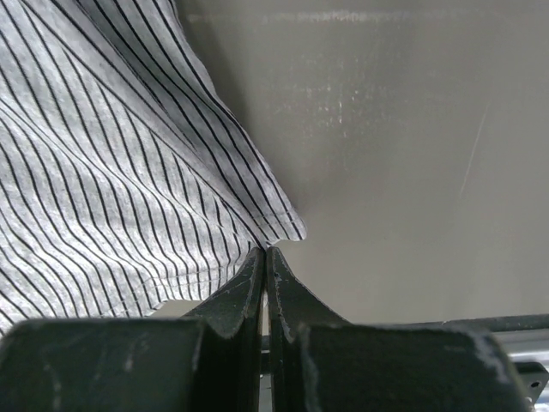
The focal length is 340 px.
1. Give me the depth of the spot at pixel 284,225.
The spot at pixel 284,225 sits about 0.168 metres away.
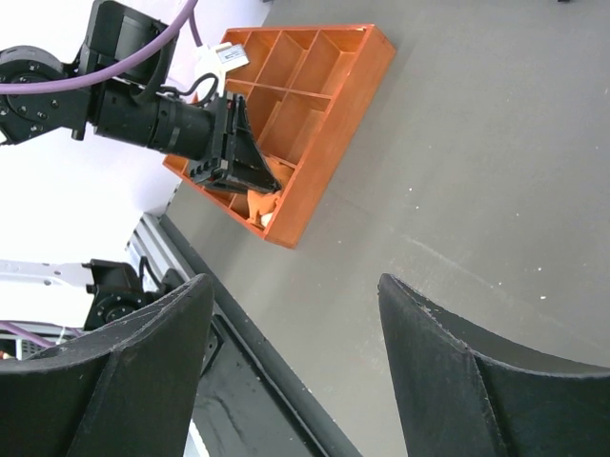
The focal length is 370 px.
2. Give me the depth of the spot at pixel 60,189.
The spot at pixel 60,189 sits about 0.667 metres away.
